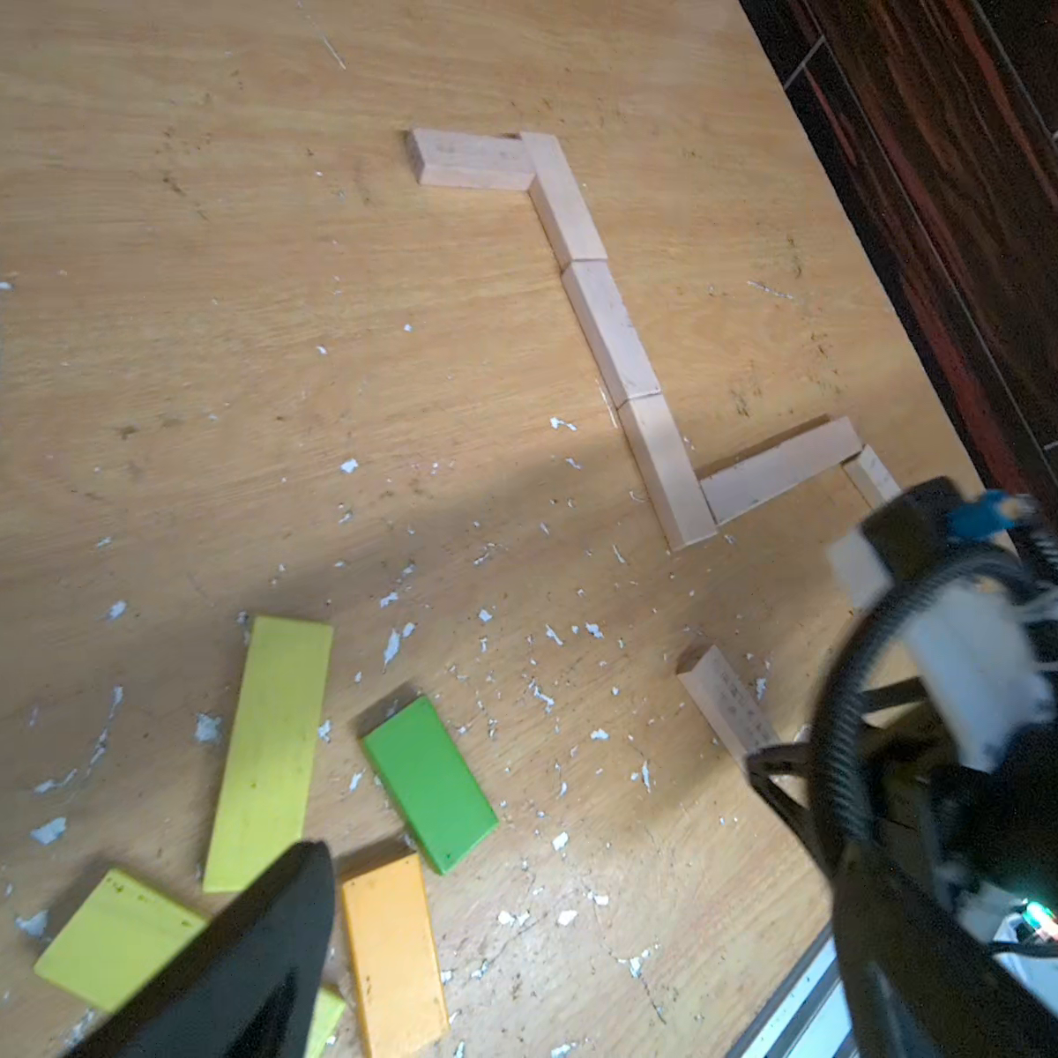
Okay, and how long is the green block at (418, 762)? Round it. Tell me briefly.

The true length of the green block at (418, 762), not its pixel size, is 2 in.

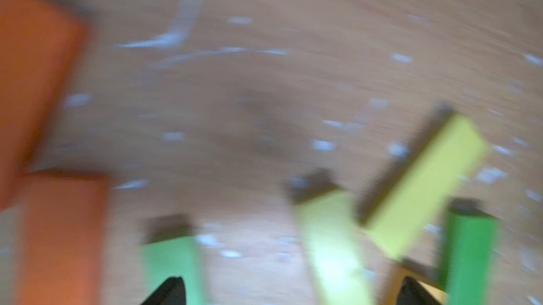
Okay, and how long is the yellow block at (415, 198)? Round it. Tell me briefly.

The true length of the yellow block at (415, 198), not its pixel size, is 4 in.

